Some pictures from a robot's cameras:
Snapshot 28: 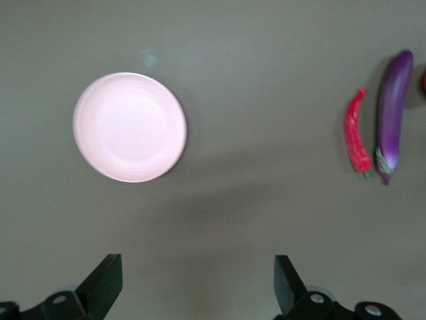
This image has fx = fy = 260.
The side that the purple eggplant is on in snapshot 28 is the right.
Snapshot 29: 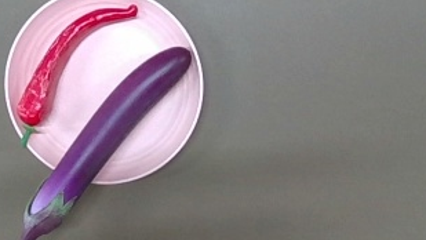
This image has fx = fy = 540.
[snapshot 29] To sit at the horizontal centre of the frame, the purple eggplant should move right.
